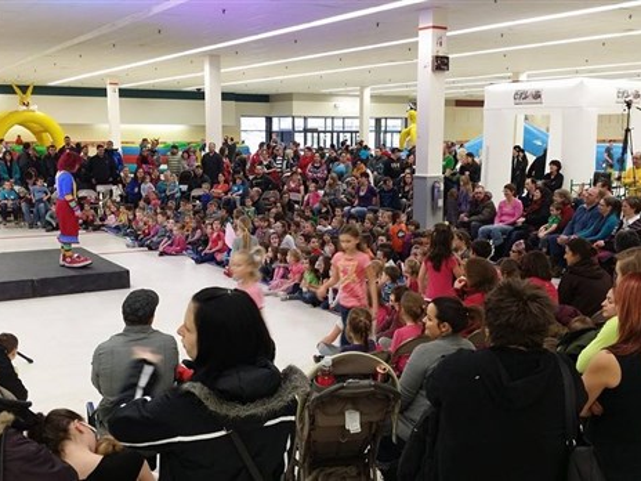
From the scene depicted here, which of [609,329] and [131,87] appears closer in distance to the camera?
[609,329]

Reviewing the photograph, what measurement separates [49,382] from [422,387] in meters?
3.25

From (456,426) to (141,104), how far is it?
94.1 feet

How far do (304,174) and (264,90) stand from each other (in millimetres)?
16147

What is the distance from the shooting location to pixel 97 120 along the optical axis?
27.8 meters

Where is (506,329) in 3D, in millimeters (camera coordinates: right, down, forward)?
(518, 249, 1888)

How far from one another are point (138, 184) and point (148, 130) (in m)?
17.0

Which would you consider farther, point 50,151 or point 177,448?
point 50,151

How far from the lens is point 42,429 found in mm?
2014

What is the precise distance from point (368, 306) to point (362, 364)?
2300mm

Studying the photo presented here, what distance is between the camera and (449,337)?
282 centimetres

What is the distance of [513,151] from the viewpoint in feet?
41.7

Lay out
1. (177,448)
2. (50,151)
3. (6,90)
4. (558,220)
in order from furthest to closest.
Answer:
1. (6,90)
2. (50,151)
3. (558,220)
4. (177,448)

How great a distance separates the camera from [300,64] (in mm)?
18338

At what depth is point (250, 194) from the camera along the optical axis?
11578mm

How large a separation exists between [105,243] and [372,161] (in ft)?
22.1

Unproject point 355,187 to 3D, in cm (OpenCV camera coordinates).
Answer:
(58, -88, 1120)

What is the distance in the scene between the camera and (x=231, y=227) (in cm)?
879

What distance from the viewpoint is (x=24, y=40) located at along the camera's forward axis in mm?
13353

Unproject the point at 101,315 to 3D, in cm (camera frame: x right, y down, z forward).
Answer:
(-222, 76, 680)

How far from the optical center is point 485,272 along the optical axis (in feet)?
12.7

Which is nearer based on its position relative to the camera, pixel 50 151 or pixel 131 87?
pixel 50 151

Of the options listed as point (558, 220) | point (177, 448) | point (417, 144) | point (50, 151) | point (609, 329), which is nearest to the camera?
point (177, 448)
